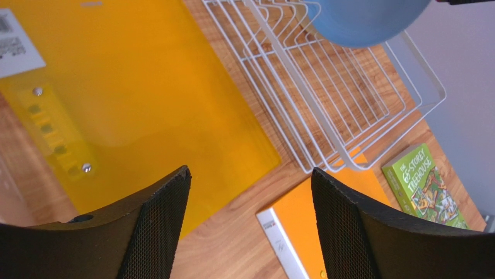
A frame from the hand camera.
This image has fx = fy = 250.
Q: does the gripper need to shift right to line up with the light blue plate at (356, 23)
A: yes
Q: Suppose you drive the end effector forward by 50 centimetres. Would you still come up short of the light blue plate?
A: no
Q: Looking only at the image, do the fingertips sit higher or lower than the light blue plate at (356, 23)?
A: lower
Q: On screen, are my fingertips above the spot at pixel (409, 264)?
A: yes
